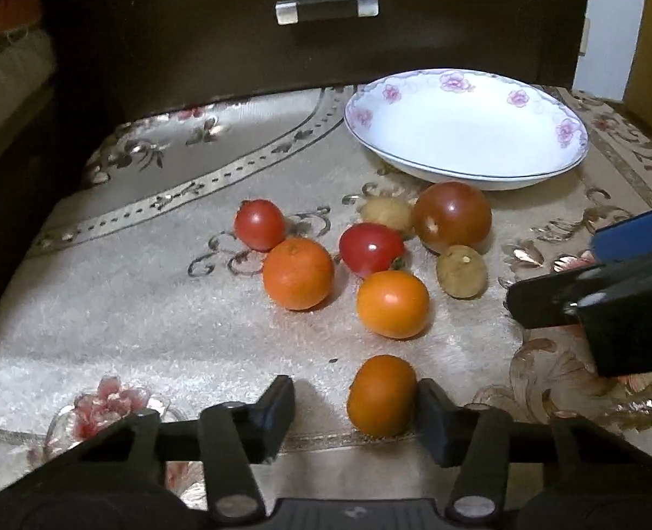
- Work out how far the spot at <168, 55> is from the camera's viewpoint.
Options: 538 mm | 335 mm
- 335 mm
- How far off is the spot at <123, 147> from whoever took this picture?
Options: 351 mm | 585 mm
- 351 mm
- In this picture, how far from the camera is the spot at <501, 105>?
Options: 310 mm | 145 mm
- 310 mm
